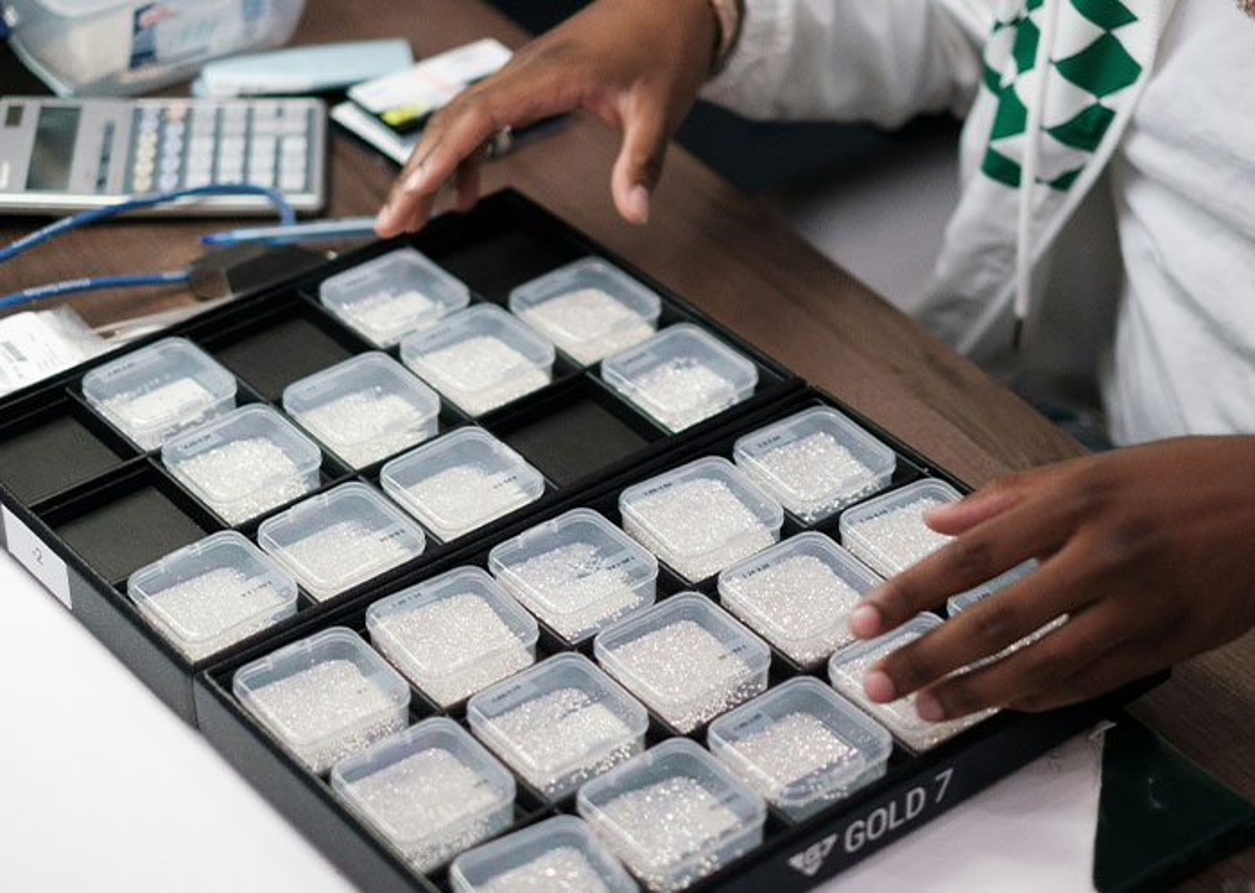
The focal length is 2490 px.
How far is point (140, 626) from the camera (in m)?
0.88
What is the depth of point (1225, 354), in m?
1.08
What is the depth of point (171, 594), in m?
0.91
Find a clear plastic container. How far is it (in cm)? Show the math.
Pixel: (802, 746)
Opposite edges: (707, 736), (888, 757)
Apparent span = √((888 − 707)² + (757 − 736)²) = 182 px
True span ≈ 6.3 cm
Distance = focal length × true span ÷ apparent span = 2490 × 6.3 ÷ 182 = 86.2 cm
